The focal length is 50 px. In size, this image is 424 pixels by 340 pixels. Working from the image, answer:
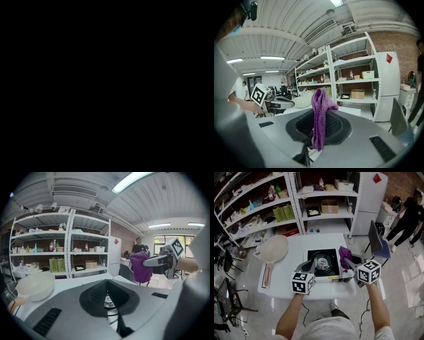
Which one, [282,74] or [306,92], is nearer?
[306,92]

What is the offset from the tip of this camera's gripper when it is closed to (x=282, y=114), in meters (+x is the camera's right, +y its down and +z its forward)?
(-0.406, 0.282, 0.326)

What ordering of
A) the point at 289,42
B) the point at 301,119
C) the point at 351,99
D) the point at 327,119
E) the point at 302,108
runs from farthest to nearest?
the point at 289,42 → the point at 351,99 → the point at 302,108 → the point at 327,119 → the point at 301,119

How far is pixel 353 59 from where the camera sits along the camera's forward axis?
808 mm

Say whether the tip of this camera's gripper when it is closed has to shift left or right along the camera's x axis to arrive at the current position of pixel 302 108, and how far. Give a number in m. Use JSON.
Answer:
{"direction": "left", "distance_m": 0.190}

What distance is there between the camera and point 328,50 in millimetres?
1147

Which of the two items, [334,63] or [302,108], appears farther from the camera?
[334,63]

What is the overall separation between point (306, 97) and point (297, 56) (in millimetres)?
3247

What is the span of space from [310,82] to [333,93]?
994mm

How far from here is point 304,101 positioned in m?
0.760

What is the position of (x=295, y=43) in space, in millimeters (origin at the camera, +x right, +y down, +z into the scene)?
(-1084, -1840, 1777)

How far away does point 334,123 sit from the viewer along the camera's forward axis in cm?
6.4

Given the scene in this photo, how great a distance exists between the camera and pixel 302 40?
158.6cm

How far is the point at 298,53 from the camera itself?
262.9 centimetres

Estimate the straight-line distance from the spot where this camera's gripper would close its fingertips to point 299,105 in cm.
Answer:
51.7

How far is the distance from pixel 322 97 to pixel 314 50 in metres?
1.880

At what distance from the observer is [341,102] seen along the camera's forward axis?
1.591 metres

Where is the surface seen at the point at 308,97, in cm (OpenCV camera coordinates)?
(-17.5, 22.1, 77.0)

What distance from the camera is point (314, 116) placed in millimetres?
86

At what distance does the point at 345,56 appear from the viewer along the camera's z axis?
4.737ft

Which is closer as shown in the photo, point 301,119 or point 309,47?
point 301,119

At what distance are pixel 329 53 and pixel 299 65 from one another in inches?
104.17

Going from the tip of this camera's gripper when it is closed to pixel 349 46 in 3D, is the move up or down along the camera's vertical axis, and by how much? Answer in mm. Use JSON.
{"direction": "up", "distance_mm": 992}

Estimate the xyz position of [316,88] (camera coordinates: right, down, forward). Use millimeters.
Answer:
(-106, 198, 2447)

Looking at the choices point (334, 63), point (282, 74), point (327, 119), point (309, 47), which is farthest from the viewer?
point (282, 74)

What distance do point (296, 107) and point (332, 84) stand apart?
3.016 feet

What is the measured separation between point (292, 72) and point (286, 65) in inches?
33.14
